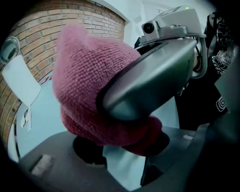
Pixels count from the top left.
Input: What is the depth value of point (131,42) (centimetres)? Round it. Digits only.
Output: 117
